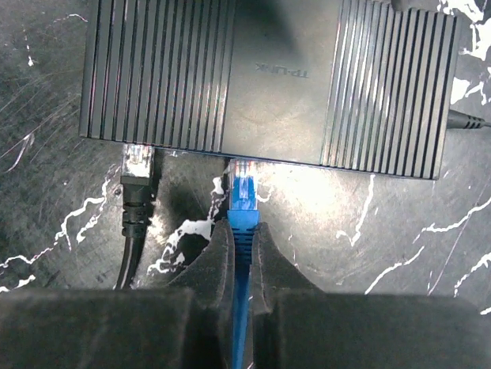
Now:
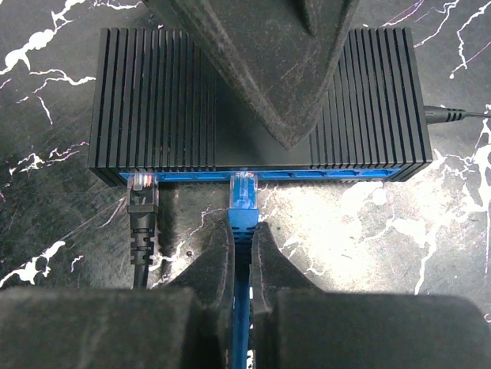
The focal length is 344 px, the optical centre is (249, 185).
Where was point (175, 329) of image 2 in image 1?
on the gripper
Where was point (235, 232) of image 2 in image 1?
on the gripper
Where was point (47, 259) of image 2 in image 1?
out of view
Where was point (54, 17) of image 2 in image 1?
out of view
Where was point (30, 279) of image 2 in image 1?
out of view
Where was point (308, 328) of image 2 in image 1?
on the gripper
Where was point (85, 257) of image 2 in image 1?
out of view
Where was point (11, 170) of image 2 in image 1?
out of view
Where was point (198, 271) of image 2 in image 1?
on the gripper
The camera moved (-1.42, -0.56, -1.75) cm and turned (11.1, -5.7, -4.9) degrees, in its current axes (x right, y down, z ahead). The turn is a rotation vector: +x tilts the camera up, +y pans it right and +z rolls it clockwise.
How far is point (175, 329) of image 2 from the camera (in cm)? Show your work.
Same point in image 1: it moves with the camera, so can't triangulate
Depth by eye ≈ 3.3 cm
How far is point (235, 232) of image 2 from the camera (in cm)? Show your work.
Same point in image 1: it moves with the camera, so can't triangulate
Depth by eye ≈ 13.2 cm
